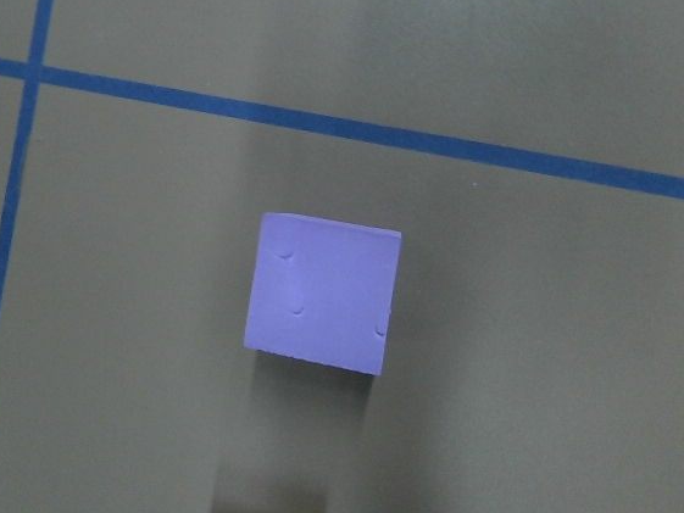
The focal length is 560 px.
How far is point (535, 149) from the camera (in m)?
0.28
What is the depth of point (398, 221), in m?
0.30
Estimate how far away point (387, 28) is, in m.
0.30
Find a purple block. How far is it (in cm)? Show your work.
Pixel: (322, 289)
Opposite edges: (311, 361), (332, 221)
Size in the image = sqrt((332 - 311)^2 + (361 - 221)^2) = 142 px
Physical size ≈ 6.1 cm
Depth = focal length * physical size / size in the image = 560 * 6.1 / 142 = 24.1 cm
